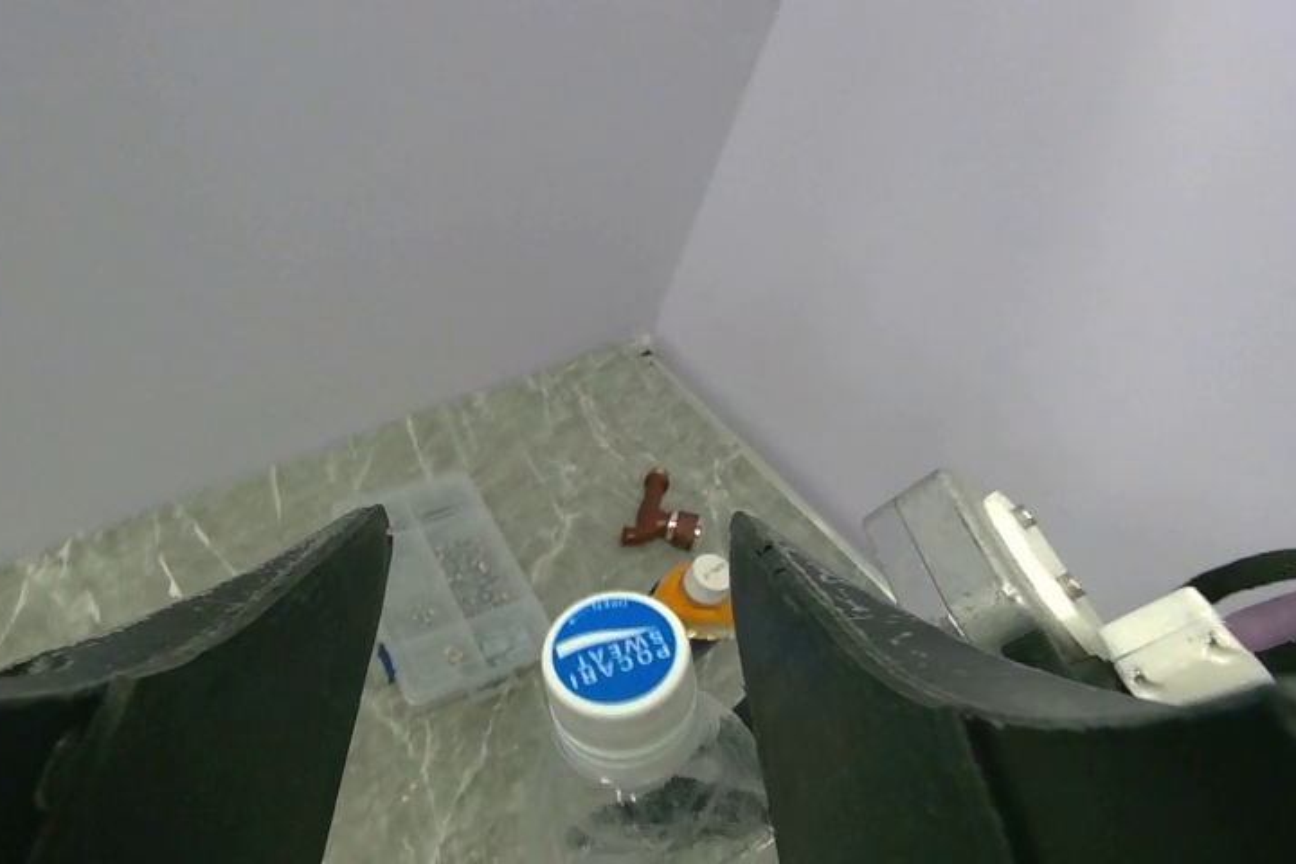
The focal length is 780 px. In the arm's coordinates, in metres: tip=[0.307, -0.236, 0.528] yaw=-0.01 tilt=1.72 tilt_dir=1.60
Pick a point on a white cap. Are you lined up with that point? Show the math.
White cap: pixel (616, 657)
Where the gripper would land, going straight down: below the image
Error right in the image ≈ 0.016 m
Error up in the image ≈ -0.016 m (as if seen from straight overhead; perspective puts the point's pixel above the landing spot)
Image right, in the arm's axes = (cos(yaw), sin(yaw)) = (cos(-0.01), sin(-0.01)) = (1.000, -0.010)
Image up, in the arm's axes = (-sin(yaw), cos(yaw)) = (0.010, 1.000)
Move = error right × image right + error up × image up = 0.016 × (1.000, -0.010) + (-0.016) × (0.010, 1.000) = (0.016, -0.016) m
Goal = tip + move = (0.307, -0.236) + (0.016, -0.016) = (0.323, -0.252) m
Distance to move = √(0.016² + (-0.016)²) = 0.023 m
Lined up (within 0.02 m)? 0.023 ≥ 0.02, so no
